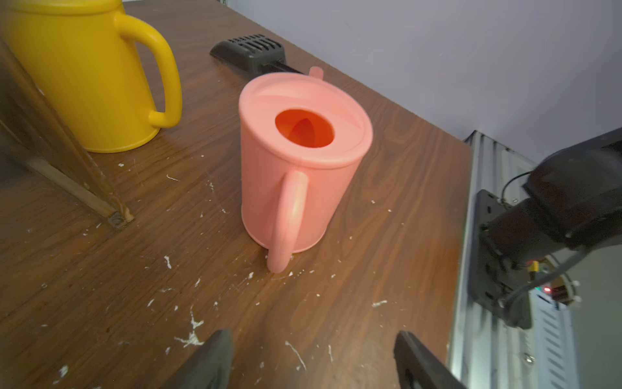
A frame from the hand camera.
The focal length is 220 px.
Question: After turning this image a quarter turn clockwise, is the pink can @ (x=294, y=159) above or below the yellow can @ (x=70, y=39)?
Answer: Below.

Question: To move the view from the pink can @ (x=294, y=159) over to the yellow can @ (x=70, y=39), should the frame pan right or left?
Answer: Left.

